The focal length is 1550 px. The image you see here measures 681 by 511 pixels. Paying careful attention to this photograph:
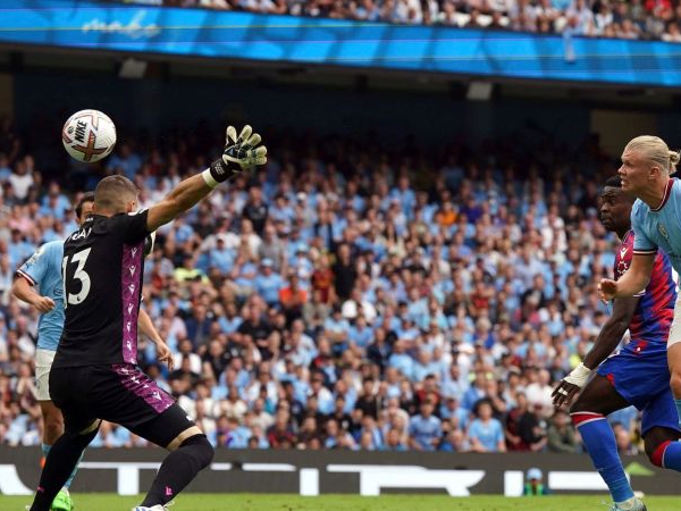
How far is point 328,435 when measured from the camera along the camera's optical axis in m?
19.5

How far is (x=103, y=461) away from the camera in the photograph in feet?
55.2

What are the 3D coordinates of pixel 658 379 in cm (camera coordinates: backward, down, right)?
(-1049, 85, 217)

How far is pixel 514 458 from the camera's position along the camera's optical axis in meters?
18.1

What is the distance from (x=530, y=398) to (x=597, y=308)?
3332 mm

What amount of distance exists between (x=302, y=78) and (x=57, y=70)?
13.9ft

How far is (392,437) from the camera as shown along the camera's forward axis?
19.7 m

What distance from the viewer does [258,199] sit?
23.2m

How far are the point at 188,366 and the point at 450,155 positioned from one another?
28.1 feet

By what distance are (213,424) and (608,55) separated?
33.7 ft

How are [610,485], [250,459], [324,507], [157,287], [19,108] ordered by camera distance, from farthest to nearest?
[19,108] > [157,287] > [250,459] > [324,507] > [610,485]

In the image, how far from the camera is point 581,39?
25352mm

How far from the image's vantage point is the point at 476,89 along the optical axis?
90.9 ft

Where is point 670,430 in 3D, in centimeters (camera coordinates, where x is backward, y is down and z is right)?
(-1055, 120, 226)

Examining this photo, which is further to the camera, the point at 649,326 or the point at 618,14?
the point at 618,14

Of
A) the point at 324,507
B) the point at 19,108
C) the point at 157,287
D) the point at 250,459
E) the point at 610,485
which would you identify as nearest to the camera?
the point at 610,485

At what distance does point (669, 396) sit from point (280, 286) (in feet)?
39.2

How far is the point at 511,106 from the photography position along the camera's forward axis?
28.5 m

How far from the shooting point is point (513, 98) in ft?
93.8

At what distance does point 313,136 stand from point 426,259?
359 cm

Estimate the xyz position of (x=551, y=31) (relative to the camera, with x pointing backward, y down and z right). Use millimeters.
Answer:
(-25215, -3665, 3441)

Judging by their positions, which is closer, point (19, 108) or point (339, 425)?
point (339, 425)

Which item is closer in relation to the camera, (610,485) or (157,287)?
(610,485)
